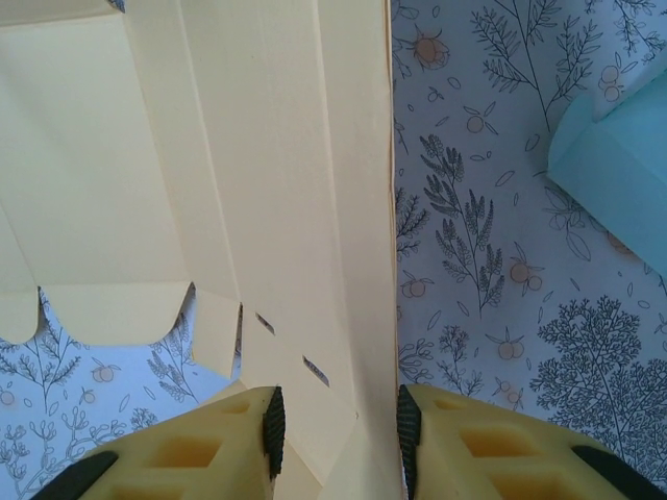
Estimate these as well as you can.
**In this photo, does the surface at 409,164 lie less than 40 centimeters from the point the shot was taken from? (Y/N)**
Y

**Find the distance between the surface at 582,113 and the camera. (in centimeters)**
22.3 centimeters

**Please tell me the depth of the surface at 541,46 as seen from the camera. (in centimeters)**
22.2 centimeters

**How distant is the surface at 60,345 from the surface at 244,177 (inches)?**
7.4 inches

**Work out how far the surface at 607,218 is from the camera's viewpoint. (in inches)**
9.0 inches

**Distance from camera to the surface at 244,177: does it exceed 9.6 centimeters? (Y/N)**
Y

